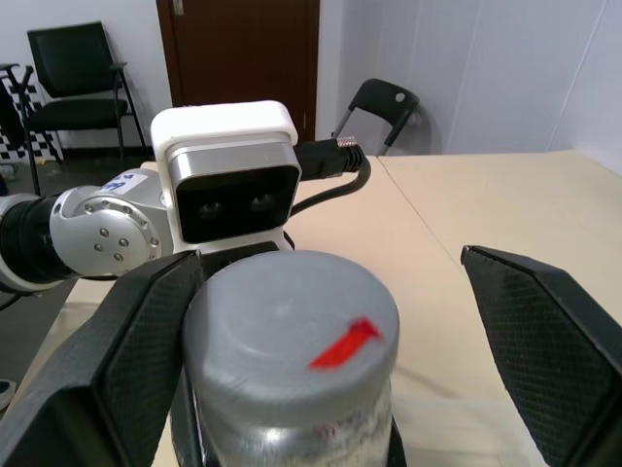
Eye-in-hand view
What width must the gripper clear to close on the grey ribbed lid, in cm? Just the number.
4
Give me the depth of the grey ribbed lid. Use cm. Just the number.
8
